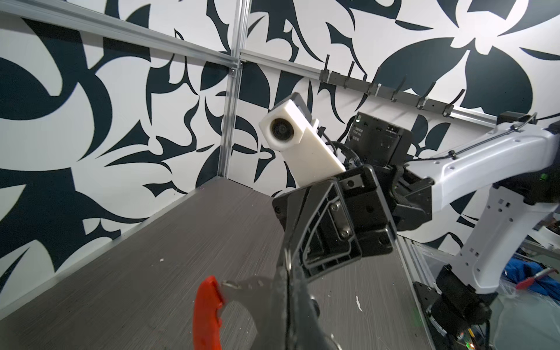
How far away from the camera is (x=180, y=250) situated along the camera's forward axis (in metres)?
0.462

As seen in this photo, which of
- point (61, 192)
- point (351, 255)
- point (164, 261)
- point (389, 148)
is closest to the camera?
point (351, 255)

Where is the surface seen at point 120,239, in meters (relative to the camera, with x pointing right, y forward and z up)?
(-0.401, 0.469, -0.162)

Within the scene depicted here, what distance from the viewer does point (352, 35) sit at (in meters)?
0.607

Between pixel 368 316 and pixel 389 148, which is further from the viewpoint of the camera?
pixel 368 316

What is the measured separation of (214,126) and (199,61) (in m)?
0.223

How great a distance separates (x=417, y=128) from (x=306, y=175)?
0.617m

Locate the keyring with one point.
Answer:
(251, 283)

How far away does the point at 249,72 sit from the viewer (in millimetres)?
722

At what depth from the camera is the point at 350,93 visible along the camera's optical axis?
0.656 metres

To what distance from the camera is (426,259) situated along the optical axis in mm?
672

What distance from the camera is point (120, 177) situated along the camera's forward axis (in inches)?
17.63

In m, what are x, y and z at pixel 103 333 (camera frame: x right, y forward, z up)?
(-0.285, 0.304, -0.242)

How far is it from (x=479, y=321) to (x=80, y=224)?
2.678ft

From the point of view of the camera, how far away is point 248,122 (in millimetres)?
783

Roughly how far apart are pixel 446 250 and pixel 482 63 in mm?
595

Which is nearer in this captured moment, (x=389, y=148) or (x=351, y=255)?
(x=351, y=255)

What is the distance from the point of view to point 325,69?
63.4 centimetres
